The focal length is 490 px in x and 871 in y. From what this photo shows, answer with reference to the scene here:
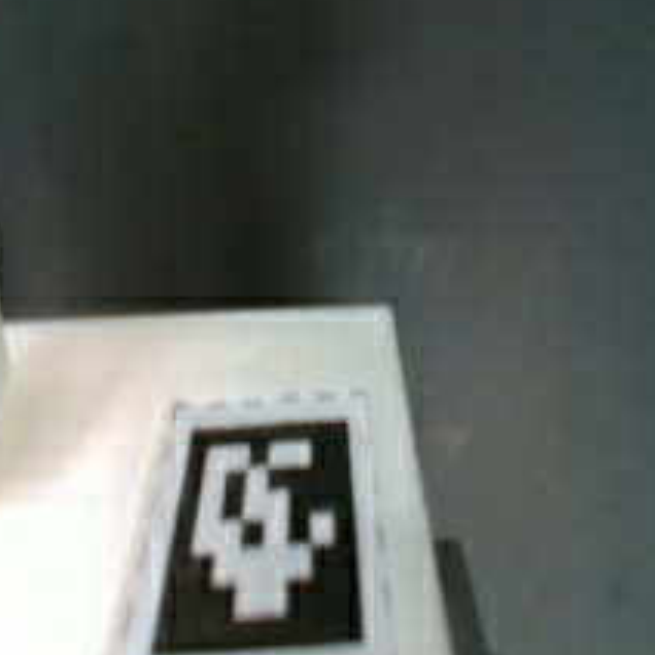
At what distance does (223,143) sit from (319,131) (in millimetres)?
24

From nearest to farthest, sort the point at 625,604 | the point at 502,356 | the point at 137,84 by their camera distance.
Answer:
1. the point at 137,84
2. the point at 502,356
3. the point at 625,604

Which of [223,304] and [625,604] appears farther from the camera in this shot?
[625,604]

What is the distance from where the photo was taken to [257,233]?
129 mm

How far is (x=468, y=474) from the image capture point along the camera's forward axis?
0.152m

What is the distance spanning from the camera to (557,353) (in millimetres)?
142

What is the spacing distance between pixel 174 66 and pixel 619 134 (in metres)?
0.113

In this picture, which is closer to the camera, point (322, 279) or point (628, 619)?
point (322, 279)

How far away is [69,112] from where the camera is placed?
0.119m

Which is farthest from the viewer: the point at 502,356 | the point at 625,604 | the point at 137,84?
the point at 625,604

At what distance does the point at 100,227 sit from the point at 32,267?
0.065 ft

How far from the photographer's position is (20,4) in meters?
0.113

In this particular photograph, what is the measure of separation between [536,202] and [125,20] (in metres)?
0.106

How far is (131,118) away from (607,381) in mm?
139

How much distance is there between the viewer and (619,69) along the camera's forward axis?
0.122 metres

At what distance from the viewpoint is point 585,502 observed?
0.156 metres

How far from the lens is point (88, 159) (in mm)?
122

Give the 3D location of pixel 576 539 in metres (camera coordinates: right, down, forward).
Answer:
(0.081, 0.039, 0.160)

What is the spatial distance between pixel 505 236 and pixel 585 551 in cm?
7.3

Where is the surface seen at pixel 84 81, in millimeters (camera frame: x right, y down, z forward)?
(-58, -33, 117)

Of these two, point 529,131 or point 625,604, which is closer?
point 529,131

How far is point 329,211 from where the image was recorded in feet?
0.421

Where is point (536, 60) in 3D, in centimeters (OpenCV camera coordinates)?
(5.2, -3.7, 12.1)
